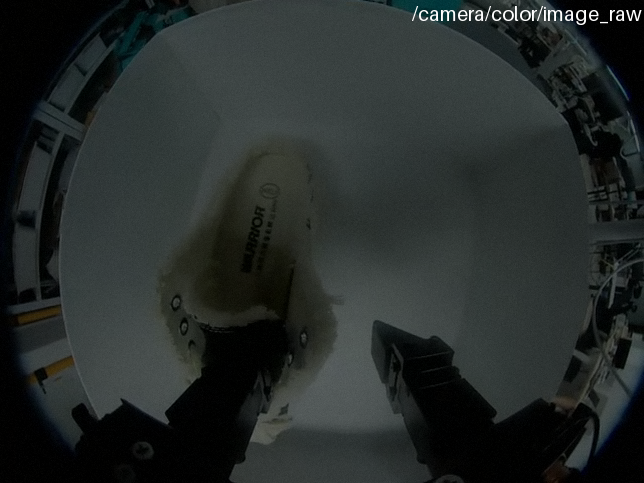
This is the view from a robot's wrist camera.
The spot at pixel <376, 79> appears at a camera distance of 0.11 m.
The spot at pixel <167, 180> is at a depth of 0.13 m.
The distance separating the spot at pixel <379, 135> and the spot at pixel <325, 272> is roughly 0.14 m.
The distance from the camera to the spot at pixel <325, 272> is 0.18 m.
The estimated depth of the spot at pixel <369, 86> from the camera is 0.12 m.
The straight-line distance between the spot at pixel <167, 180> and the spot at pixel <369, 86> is 0.17 m.
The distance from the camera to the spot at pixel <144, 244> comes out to 0.12 m.
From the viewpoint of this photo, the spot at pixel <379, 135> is 0.18 m away.
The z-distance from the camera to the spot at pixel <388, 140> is 0.18 m.
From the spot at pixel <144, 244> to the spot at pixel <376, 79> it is 0.21 m.
